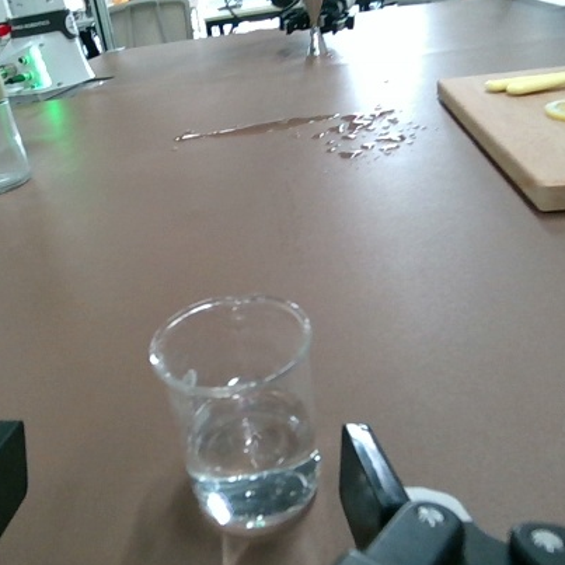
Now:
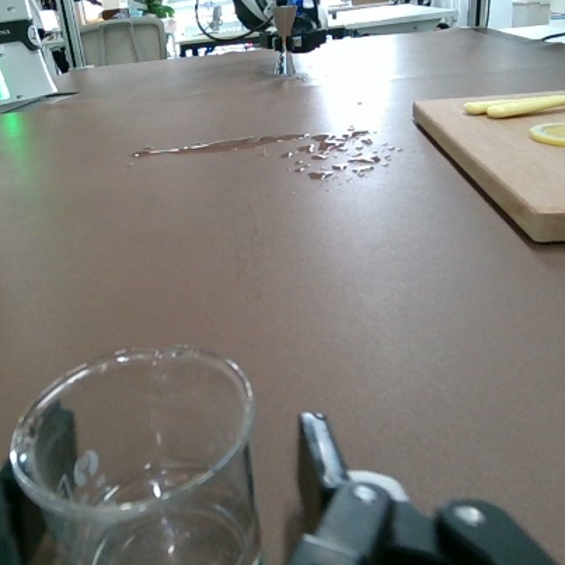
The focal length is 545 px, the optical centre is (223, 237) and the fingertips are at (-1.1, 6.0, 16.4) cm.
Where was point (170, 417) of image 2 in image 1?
[247, 345]
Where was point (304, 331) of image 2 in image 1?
[340, 290]
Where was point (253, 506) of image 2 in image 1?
[307, 412]
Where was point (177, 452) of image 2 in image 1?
[254, 369]
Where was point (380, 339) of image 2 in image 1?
[403, 295]
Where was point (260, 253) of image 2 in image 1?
[299, 226]
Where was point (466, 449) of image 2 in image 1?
[468, 375]
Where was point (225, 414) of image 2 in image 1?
[288, 341]
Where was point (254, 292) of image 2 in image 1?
[296, 259]
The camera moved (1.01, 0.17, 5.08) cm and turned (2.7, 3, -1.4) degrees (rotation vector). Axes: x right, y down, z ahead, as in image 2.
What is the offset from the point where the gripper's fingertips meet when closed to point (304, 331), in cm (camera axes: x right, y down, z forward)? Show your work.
Match in image 1: (340, 290)
Lens distortion: small
Without the rotation = (340, 290) rotated by (-2.7, -3, 1.4) degrees = (309, 318)
Disparity in y = 318 - 331 = -13 px
Pixels from centre = 318 - 237 = 81 px
Depth = (focal length × move down - pixels from centre × move ahead) / disparity = (545 × 0.17 - 81 × 5.08) / (-13) = (92.65 - 411.48) / (-13) = -318.83 / (-13) = 24.5 cm
Right of the camera = (x - centre x) × depth / focal length = (304 - 223) × 24.5 / 545 = 3.6 cm
Down from the camera = (y - centre y) × depth / focal length = (331 - 237) × 24.5 / 545 = 4.2 cm
Offset = (right, down, depth) - fingertips = (3.6, 4.2, 24.5) - (-1.1, 6.0, 16.4) = (4.7, -1.8, 8.1) cm
Would closing now pinch that exact spot? no
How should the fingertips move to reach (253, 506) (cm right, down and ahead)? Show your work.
Match in image 1: (307, 412)
Lens distortion: small
Without the rotation = (307, 412) rotated by (-2.7, -3, 1.4) degrees = (274, 441)
Disparity in y = 441 - 506 = -65 px
Pixels from centre = 441 - 237 = 204 px
Depth = (focal length × move down - pixels from centre × move ahead) / disparity = (545 × 0.17 - 204 × 5.08) / (-65) = (92.65 - 1036.32) / (-65) = -943.67 / (-65) = 14.5 cm
Right of the camera = (x - centre x) × depth / focal length = (253 - 223) × 14.5 / 545 = 0.8 cm
Down from the camera = (y - centre y) × depth / focal length = (506 - 237) × 14.5 / 545 = 7.2 cm
Offset = (right, down, depth) - fingertips = (0.8, 7.2, 14.5) - (-1.1, 6.0, 16.4) = (1.9, 1.2, -1.9) cm
Would closing now pinch that exact spot? maybe
